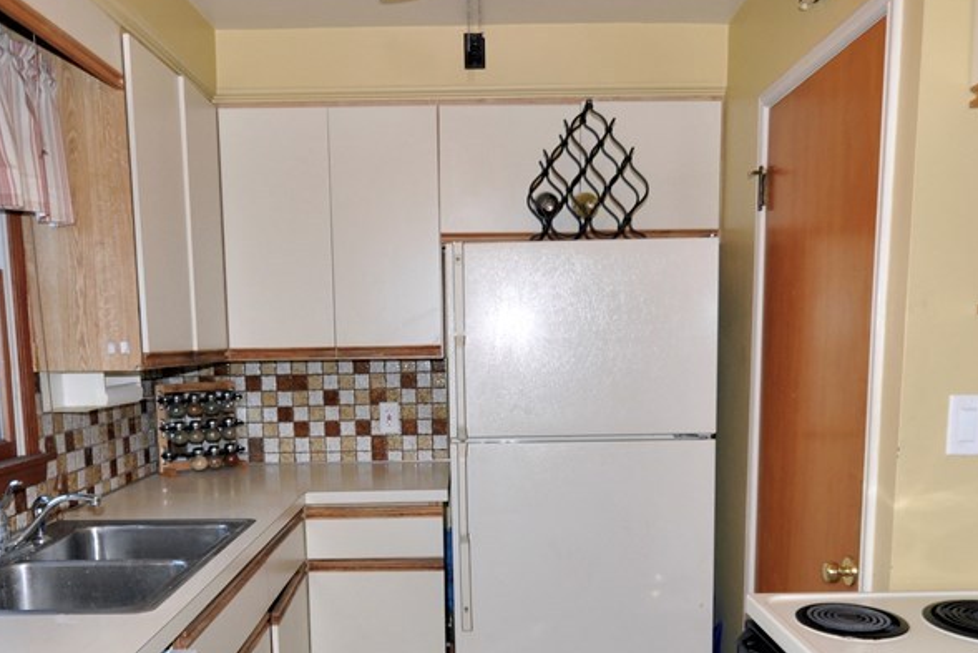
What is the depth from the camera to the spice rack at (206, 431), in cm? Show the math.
Edges: (200, 380), (200, 469)
Real size across the view ≈ 34.8 cm
Size in the image = 469 − 380 = 89 px
Focal length ≈ 850 px
Depth = focal length × real size / size in the image = 850 × 34.8 / 89 = 332.4 cm
